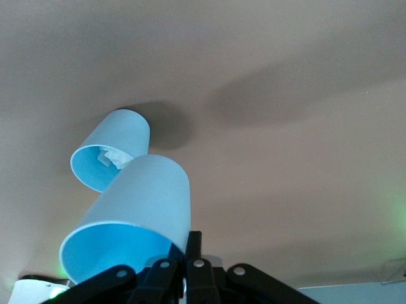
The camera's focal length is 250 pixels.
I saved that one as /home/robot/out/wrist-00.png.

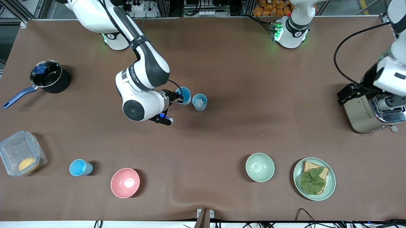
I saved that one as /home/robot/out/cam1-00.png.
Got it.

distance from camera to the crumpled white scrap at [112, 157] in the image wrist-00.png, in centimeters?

About 28.1 cm

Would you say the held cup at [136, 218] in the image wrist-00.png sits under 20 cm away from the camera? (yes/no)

Yes

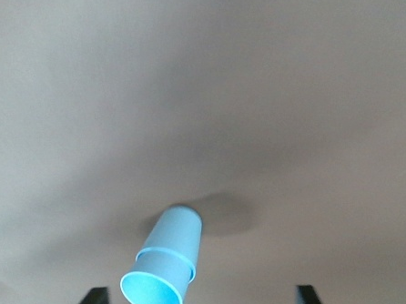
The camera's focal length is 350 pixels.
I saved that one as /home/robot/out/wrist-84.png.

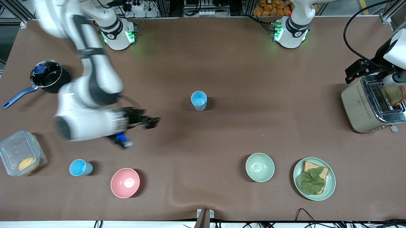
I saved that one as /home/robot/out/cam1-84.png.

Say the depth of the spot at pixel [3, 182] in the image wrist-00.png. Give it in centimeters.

About 40.3 cm

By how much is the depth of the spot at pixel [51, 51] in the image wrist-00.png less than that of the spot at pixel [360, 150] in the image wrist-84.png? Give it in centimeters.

11.2 cm

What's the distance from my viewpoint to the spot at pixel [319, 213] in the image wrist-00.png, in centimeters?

About 42.8 cm

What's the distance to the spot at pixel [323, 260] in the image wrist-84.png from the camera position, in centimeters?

About 48.8 cm

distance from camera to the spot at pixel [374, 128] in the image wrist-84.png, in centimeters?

About 34.9 cm

